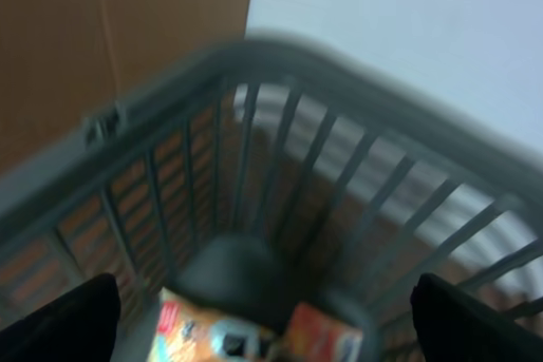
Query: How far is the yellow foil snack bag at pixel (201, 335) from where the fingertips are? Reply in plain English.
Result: Distance from the claw tips to the yellow foil snack bag at pixel (201, 335) is estimated at 0.247 m.
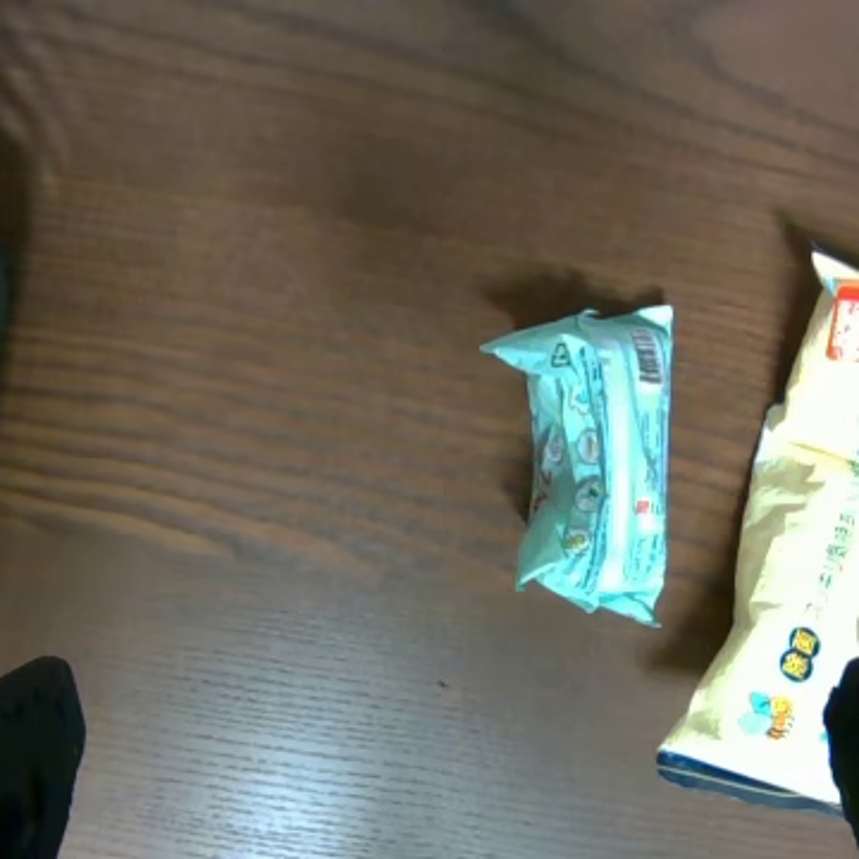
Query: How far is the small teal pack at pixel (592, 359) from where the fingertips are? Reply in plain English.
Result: Distance from the claw tips to the small teal pack at pixel (592, 359) is estimated at 0.202 m.
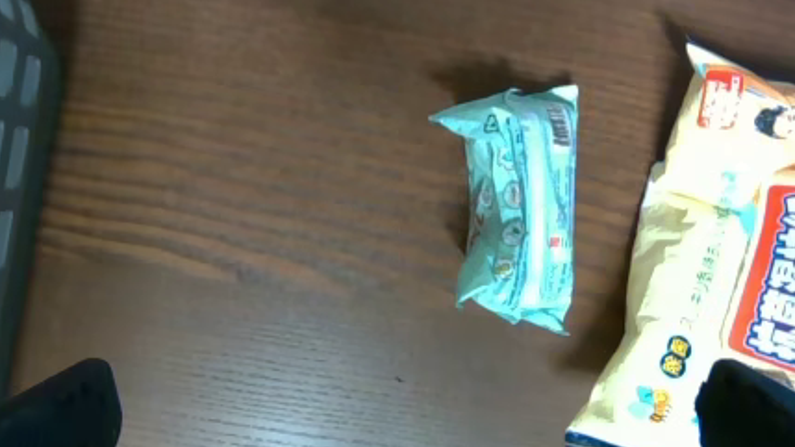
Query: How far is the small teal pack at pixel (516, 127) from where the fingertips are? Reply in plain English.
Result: Distance from the claw tips to the small teal pack at pixel (516, 127) is estimated at 0.202 m.
